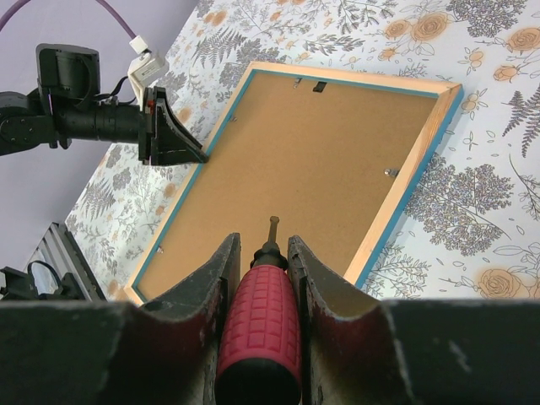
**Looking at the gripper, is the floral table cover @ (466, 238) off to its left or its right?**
Right

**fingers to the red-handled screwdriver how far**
2.9 inches

